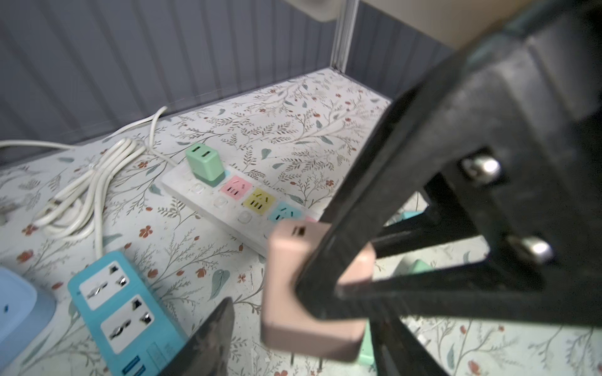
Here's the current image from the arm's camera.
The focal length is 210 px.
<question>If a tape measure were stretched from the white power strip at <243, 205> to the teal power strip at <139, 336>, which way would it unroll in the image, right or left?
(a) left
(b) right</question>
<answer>a</answer>
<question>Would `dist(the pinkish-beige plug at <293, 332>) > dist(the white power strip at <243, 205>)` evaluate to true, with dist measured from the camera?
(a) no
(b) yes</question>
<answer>a</answer>
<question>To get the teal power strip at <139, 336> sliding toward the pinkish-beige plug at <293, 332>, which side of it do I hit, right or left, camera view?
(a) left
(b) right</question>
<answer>a</answer>
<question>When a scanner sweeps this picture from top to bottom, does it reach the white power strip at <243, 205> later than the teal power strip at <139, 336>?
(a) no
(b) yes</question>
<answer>a</answer>
